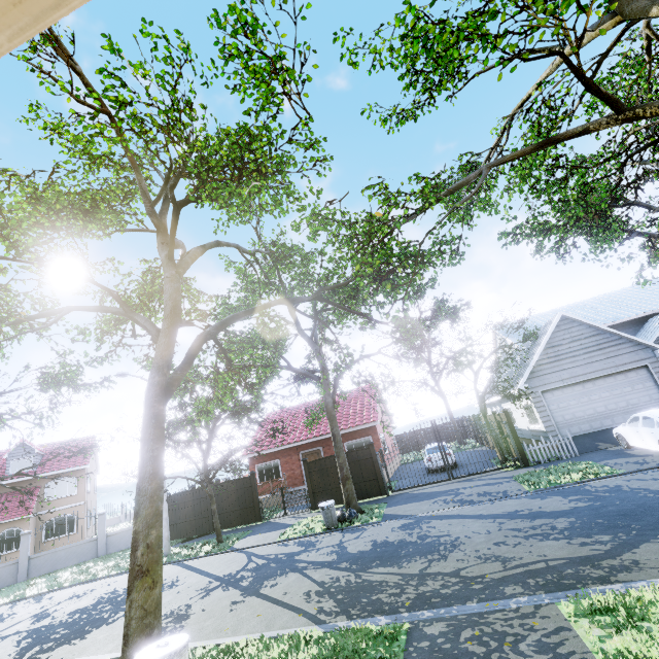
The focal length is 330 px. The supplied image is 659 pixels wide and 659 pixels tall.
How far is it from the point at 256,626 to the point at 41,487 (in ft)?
105

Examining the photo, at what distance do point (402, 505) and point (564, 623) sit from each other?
9962 mm

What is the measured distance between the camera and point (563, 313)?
697 inches

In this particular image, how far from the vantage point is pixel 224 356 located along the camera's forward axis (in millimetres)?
9875

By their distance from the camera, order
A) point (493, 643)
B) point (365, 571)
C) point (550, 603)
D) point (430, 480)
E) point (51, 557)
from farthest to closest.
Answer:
1. point (51, 557)
2. point (430, 480)
3. point (365, 571)
4. point (550, 603)
5. point (493, 643)

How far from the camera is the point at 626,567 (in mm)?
5555

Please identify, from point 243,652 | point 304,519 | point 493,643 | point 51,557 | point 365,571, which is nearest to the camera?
point 493,643

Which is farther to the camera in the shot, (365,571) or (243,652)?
(365,571)

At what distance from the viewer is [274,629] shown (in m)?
6.47

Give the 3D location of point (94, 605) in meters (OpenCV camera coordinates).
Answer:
(-7.75, 9.11, 10.85)

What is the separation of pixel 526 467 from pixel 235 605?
43.1 feet

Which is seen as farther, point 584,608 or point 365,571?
point 365,571

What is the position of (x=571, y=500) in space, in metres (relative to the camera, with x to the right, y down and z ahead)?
(6.97, 4.93, 9.47)

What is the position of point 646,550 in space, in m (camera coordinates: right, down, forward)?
(5.69, 3.97, 5.92)

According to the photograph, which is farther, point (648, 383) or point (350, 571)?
point (648, 383)

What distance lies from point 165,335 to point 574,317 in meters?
19.5

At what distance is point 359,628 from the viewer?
5.52 meters

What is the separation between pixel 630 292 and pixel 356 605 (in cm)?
3317

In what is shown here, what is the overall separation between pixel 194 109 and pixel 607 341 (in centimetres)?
2066

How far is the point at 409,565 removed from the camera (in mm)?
7809

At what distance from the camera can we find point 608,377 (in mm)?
16734

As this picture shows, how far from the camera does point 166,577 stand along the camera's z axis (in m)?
12.2

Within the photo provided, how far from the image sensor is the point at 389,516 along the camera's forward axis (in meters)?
12.9
